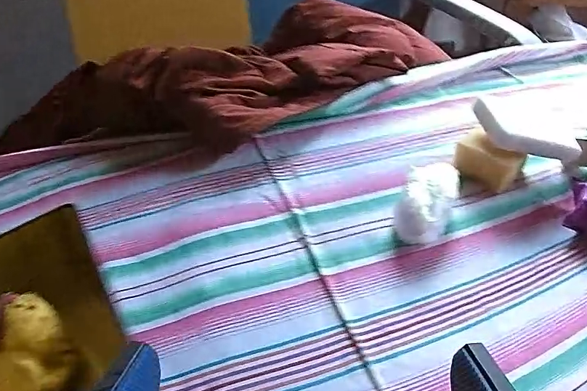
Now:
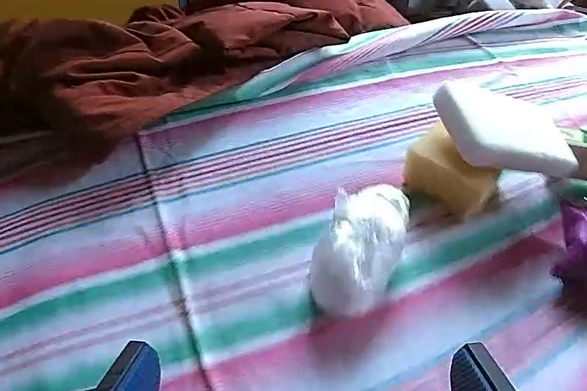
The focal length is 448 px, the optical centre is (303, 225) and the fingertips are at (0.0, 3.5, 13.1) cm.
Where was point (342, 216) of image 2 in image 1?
[413, 179]
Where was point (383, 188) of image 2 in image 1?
[440, 164]
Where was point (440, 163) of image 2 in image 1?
[478, 149]
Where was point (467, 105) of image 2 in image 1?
[496, 109]
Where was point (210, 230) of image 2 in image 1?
[319, 196]
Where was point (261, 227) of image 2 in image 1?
[356, 195]
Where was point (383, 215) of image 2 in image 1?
[442, 180]
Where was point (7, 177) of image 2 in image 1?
[146, 165]
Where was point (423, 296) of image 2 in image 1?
[471, 238]
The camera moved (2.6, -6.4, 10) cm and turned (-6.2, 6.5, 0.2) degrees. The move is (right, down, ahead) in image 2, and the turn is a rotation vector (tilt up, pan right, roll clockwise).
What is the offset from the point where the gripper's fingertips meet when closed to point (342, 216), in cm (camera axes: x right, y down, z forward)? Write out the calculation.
Match in image 1: (413, 179)
Lens distortion: small
With the camera's turn undone = (413, 179) rotated by (6.2, -6.5, -0.2) degrees = (361, 130)
Parallax in y = 130 - 216 = -86 px
Pixels from centre = 130 - 225 = -95 px
Depth = (focal length · move down - pixels from centre · move ahead) / parallax = (448 · (-6.4) - (-95) · 10) / (-86) = (-2867.2 - (-950)) / (-86) = -1917.2 / (-86) = 22.3 cm
Right of the camera = (x - centre x) · depth / focal length = (342 - 303) · 22.3 / 448 = 1.9 cm
Down from the camera = (y - centre y) · depth / focal length = (216 - 225) · 22.3 / 448 = -0.4 cm
Offset = (right, down, depth) - fingertips = (1.9, -0.4, 22.3) - (0.0, 3.5, 13.1) = (1.9, -3.9, 9.2) cm
Is that point where the fingertips would close? no
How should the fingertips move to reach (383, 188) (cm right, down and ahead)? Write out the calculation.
Match in image 1: (440, 164)
Lens distortion: small
With the camera's turn undone = (440, 164) rotated by (6.2, -6.5, -0.2) degrees = (388, 116)
Parallax in y = 116 - 188 = -72 px
Pixels from centre = 116 - 225 = -109 px
Depth = (focal length · move down - pixels from centre · move ahead) / parallax = (448 · (-6.4) - (-109) · 10) / (-72) = (-2867.2 - (-1090)) / (-72) = -1777.2 / (-72) = 24.7 cm
Right of the camera = (x - centre x) · depth / focal length = (383 - 303) · 24.7 / 448 = 4.4 cm
Down from the camera = (y - centre y) · depth / focal length = (188 - 225) · 24.7 / 448 = -2.0 cm
Offset = (right, down, depth) - fingertips = (4.4, -2.0, 24.7) - (0.0, 3.5, 13.1) = (4.4, -5.5, 11.6) cm
Is that point where the fingertips would close? no
